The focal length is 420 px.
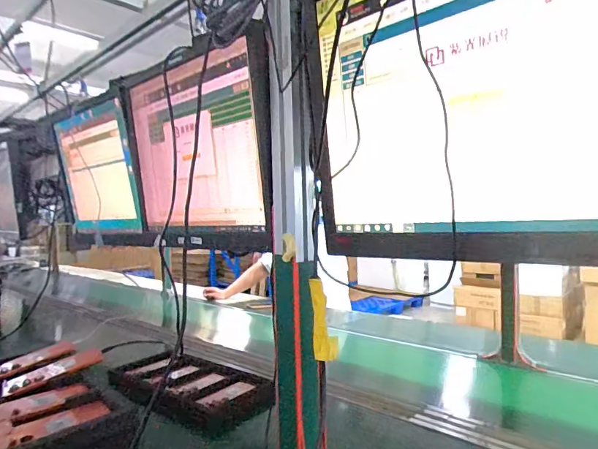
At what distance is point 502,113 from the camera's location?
1.219 feet

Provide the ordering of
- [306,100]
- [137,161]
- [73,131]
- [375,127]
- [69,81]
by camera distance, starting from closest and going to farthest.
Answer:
[375,127] < [306,100] < [137,161] < [73,131] < [69,81]

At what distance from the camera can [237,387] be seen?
1071 millimetres

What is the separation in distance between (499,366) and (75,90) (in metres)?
2.162

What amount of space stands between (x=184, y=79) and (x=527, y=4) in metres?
0.525

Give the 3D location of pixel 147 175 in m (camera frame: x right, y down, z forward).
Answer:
(-0.292, -0.093, 0.814)

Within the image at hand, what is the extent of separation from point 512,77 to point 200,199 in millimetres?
465

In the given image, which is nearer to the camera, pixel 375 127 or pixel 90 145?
pixel 375 127

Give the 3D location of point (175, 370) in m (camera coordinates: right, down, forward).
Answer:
(-0.331, 0.390, 1.131)

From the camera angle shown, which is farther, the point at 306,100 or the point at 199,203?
the point at 199,203

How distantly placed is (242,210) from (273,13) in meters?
0.271

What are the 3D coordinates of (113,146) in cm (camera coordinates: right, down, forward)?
(-43.4, -18.2, 99.2)

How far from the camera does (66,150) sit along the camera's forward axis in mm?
1015

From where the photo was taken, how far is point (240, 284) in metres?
2.270

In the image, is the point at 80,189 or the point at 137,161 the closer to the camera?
the point at 137,161

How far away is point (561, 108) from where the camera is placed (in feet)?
1.139

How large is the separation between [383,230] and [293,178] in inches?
5.93

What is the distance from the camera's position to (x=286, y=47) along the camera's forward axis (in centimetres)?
55.5

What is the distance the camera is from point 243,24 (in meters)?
0.574

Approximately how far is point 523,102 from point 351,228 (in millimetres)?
217

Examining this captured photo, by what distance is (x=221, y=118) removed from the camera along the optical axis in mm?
642

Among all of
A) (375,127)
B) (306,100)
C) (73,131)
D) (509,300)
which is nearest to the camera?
(375,127)

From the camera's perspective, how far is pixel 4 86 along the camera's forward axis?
2.310m
